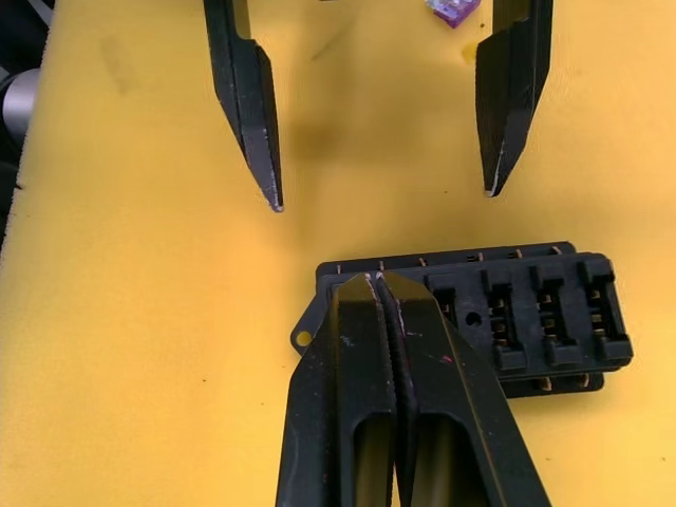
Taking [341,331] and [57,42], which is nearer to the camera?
[341,331]

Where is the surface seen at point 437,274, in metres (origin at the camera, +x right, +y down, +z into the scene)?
(0.032, 0.007, 0.130)

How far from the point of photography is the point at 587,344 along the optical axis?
12.4 cm

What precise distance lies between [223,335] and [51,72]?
0.469 feet

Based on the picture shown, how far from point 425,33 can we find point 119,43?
137mm

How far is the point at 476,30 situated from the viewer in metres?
0.185

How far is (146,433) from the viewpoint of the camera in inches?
5.69

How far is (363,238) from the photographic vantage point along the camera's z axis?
0.527 feet

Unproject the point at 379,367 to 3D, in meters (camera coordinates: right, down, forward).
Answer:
(0.006, 0.017, 0.063)

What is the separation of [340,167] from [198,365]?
0.305 feet

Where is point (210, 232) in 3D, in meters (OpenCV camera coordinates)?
(-0.049, -0.008, 0.161)

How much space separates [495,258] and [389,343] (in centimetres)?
8.9

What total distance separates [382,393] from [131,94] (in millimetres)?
175

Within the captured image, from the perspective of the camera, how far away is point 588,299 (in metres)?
0.128

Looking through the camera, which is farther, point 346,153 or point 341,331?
point 346,153

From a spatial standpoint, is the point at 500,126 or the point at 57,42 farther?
the point at 57,42

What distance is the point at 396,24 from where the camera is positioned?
0.187 m

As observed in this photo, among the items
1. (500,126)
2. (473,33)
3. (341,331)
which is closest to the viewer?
(341,331)

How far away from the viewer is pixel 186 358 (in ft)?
0.493

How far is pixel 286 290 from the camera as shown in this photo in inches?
6.13

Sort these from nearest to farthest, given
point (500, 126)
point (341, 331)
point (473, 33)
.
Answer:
1. point (341, 331)
2. point (500, 126)
3. point (473, 33)

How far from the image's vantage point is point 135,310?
154 millimetres

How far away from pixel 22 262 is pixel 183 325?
0.232 feet
